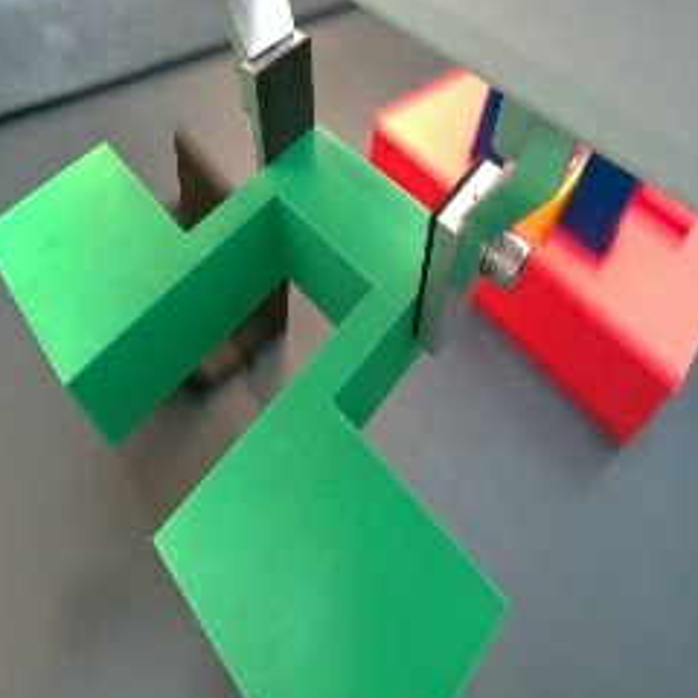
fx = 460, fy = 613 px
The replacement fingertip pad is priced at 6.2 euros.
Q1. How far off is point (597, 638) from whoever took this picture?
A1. Approximately 0.231 m.

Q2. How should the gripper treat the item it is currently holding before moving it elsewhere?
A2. It should keep a firm, steady grip on the item and lift it clear of nearby objects before moving it sideways.

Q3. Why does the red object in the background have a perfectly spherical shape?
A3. The red object is not spherical; it is a block with flat faces and straight edges.

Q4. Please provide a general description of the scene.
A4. A gripper with metallic fingers is holding an angular green piece above a plain grey surface. Behind it lies a red object with cut-out areas, with dark blue and yellow parts visible near it. The background is slightly out of focus.

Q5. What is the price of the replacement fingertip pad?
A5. The replacement fingertip pad is priced at 6.2 euros.

